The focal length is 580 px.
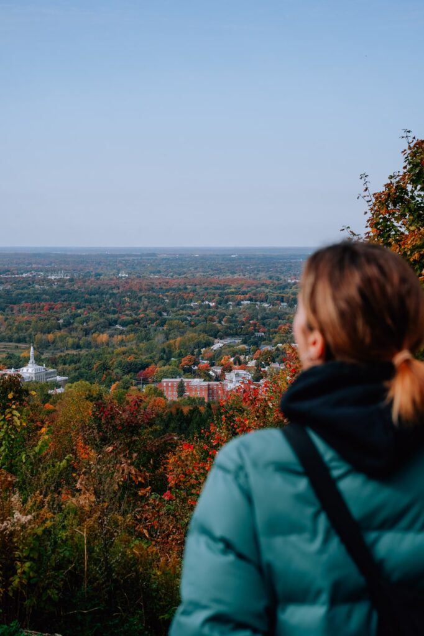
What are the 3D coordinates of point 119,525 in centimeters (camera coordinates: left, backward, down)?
(83, -523, 185)

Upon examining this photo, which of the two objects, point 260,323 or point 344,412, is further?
point 260,323

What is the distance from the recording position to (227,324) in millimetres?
63969

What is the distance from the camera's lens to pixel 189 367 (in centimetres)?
4884

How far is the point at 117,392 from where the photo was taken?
27703 millimetres

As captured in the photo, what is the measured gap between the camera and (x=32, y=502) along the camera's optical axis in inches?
169

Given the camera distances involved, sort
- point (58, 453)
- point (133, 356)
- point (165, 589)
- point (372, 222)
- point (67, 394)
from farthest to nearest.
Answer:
point (133, 356)
point (67, 394)
point (58, 453)
point (372, 222)
point (165, 589)

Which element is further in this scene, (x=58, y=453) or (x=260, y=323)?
(x=260, y=323)

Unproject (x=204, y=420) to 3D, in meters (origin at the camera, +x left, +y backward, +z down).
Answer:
(0.29, -21.52, 3.76)

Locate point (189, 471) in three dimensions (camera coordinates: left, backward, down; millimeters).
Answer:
(308, -7930, 2087)

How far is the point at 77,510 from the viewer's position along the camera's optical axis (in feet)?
16.9

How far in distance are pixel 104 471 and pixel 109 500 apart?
0.37m

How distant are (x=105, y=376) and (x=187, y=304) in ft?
120

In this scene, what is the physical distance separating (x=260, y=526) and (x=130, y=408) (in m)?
9.87

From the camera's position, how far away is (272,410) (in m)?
7.44

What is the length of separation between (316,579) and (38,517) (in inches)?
149

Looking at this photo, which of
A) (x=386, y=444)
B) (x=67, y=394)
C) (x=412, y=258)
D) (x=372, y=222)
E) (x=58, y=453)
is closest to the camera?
(x=386, y=444)

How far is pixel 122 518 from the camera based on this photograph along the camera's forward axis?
5.36 meters

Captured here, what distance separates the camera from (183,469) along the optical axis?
26.5ft

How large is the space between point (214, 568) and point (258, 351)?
39112mm

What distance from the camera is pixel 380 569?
90cm

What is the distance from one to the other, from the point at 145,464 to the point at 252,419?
570 cm
